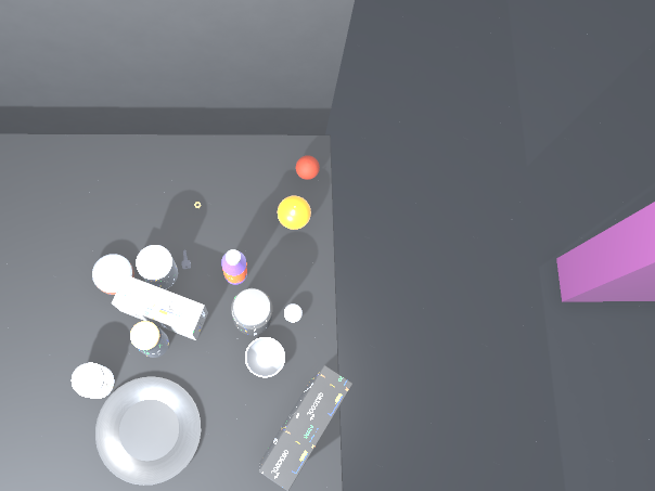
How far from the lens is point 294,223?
4.832 feet

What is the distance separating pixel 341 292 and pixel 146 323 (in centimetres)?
111.6

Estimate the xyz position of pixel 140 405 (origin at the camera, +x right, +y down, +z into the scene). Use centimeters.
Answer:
(-39.0, 33.4, 138.8)

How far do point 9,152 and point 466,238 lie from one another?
1.552 meters

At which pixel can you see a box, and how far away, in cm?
(304, 427), 112.3 cm

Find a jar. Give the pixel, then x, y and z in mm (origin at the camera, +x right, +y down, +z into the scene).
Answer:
(92, 380), at (-461, 266, 1304)

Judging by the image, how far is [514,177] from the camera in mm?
2522

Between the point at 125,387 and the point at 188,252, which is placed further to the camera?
the point at 188,252

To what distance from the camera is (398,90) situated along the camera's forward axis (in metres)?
2.573

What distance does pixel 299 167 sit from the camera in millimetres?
1518

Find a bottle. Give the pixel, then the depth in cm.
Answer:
(234,267), 136.2 cm

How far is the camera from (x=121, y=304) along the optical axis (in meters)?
1.347

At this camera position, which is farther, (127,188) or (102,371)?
(127,188)

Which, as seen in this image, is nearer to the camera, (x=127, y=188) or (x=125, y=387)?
(x=125, y=387)

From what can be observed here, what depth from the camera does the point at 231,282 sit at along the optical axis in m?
1.462

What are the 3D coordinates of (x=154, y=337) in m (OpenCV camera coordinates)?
(-0.336, 0.179, 1.296)

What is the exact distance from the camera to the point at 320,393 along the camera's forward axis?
3.742ft

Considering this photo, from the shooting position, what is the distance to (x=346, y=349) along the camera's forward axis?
2.293m

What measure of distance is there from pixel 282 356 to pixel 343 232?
1.026 m

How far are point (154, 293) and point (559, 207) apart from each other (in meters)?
1.675
